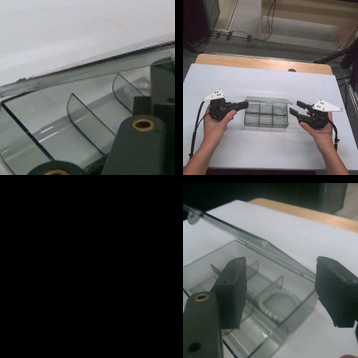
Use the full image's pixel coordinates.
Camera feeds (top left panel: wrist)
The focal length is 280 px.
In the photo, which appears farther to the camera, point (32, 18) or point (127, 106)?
point (32, 18)

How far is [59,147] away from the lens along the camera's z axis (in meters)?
0.212

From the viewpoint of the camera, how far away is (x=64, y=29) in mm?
332

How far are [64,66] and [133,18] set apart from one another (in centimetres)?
18.6

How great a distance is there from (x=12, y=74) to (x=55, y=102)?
45mm

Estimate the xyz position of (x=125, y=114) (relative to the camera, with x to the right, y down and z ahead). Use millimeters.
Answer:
(36, 25, 257)

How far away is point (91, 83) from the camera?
27.5cm

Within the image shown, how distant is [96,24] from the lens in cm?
36.6

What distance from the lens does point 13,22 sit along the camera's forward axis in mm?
310

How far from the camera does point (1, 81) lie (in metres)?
0.244

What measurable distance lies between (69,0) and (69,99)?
0.628ft

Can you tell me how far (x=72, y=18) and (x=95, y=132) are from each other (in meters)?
0.178

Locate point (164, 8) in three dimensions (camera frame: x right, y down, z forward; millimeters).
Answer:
(142, -148, 494)

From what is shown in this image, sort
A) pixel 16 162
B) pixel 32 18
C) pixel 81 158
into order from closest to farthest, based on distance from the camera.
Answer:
1. pixel 16 162
2. pixel 81 158
3. pixel 32 18

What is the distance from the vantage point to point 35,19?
328mm

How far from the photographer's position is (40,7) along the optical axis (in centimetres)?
35.2

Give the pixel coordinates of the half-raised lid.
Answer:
[129, 60]

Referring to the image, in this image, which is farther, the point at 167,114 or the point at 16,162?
the point at 16,162
